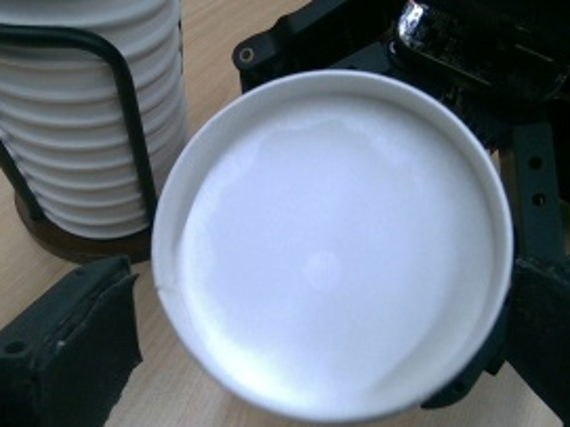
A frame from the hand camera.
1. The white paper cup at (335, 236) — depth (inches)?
Depth: 3.7 inches.
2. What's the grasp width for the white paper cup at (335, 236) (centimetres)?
Best guess: 6.8 centimetres.
